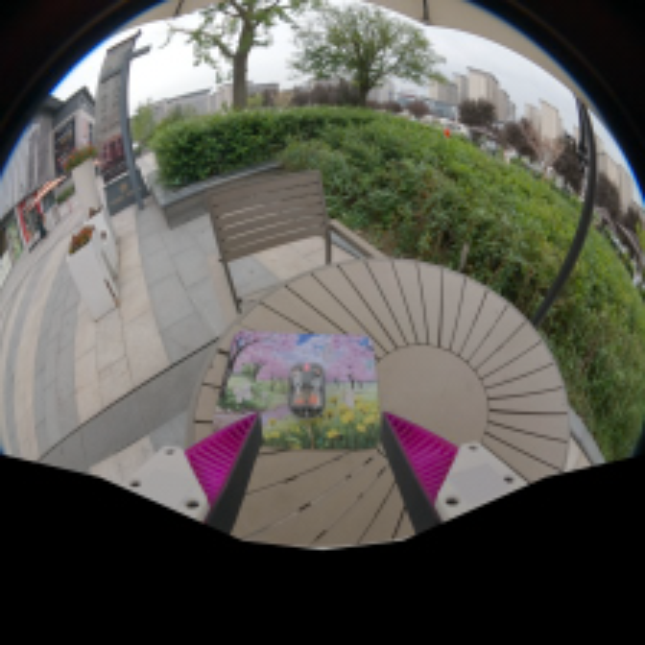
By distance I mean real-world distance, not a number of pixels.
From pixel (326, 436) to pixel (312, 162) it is 8.7 feet.
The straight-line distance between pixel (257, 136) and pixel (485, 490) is 12.3 feet.
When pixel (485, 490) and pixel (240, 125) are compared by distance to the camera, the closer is pixel (485, 490).
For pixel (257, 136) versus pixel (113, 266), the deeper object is pixel (257, 136).
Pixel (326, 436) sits 1.2 feet from the camera.
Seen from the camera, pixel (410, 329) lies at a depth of 1.7 feet.
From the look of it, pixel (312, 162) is 7.5 feet from the camera.
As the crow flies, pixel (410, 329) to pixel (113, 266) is 8.8 feet.
